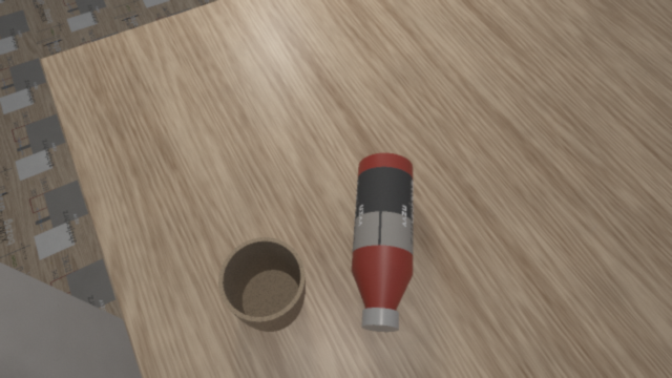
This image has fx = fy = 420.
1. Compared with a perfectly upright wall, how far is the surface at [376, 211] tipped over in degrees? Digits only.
69
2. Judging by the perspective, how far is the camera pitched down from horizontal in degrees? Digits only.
62
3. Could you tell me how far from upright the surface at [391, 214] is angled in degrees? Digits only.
83
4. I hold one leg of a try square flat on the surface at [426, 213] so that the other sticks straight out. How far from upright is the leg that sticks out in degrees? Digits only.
0
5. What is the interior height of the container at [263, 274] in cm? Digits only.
6.4
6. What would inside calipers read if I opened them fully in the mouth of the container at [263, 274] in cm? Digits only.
5.8
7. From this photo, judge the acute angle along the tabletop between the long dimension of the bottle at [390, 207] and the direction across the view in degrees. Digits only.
85
